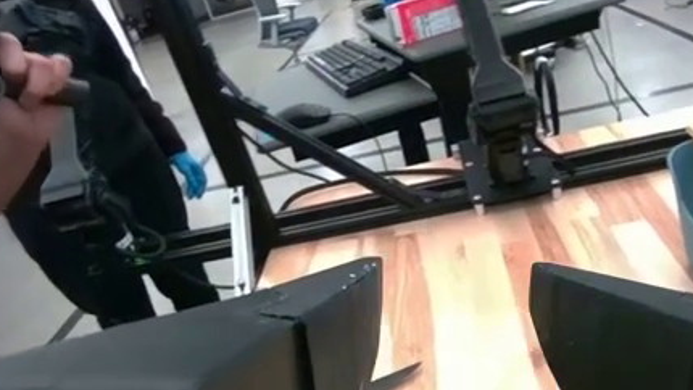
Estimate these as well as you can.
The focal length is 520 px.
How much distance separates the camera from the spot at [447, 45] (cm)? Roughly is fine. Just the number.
99
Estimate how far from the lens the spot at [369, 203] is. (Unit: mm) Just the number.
782
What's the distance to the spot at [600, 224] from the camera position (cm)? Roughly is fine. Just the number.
60
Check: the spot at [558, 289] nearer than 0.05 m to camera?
No
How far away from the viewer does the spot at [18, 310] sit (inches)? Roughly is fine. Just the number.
108
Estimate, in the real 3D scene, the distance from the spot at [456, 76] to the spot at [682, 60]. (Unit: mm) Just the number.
2913
